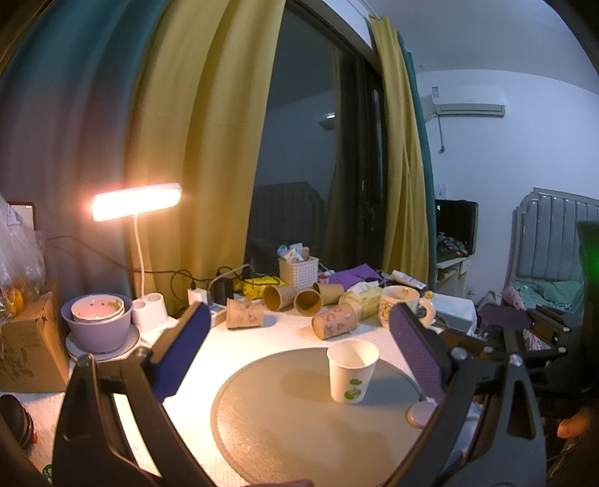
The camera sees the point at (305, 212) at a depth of 44.3 inches.
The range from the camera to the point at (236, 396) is 10.9 inches.
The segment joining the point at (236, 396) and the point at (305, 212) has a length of 36.9 inches.
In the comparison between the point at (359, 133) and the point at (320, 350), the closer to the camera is the point at (320, 350).
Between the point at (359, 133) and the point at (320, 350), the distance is 47.8 inches.
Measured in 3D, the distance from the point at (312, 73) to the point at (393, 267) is 47.6 inches.
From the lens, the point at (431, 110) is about 71.1 inches away.
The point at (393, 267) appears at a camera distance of 49.0 inches.
